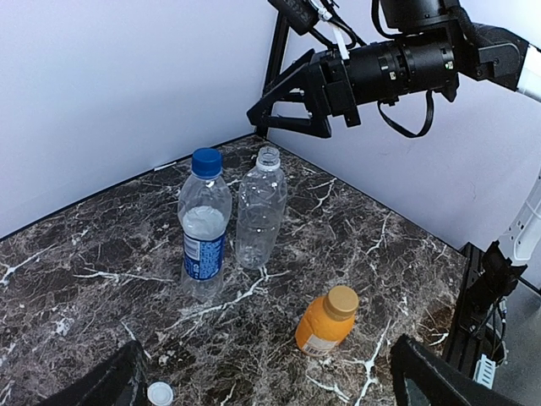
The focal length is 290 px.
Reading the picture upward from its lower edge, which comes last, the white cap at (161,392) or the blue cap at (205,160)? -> the blue cap
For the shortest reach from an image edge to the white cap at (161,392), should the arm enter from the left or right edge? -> left
